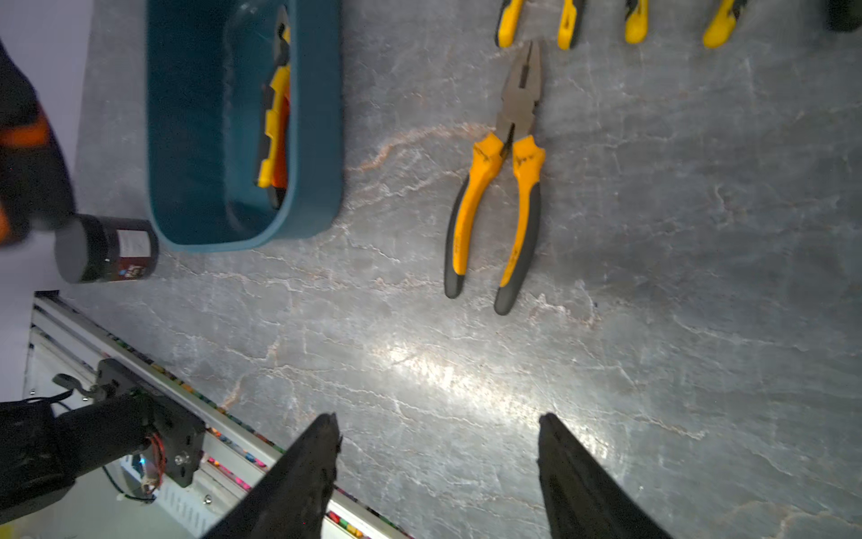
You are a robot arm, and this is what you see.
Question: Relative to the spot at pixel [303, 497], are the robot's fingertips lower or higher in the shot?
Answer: higher

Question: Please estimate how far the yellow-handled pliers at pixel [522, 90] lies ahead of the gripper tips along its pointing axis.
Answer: approximately 6.2 inches

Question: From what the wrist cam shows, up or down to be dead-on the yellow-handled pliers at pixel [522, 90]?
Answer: up

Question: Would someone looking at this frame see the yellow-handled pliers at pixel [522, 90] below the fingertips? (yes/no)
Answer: no

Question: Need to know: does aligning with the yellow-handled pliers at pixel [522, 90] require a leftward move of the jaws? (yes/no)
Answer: no

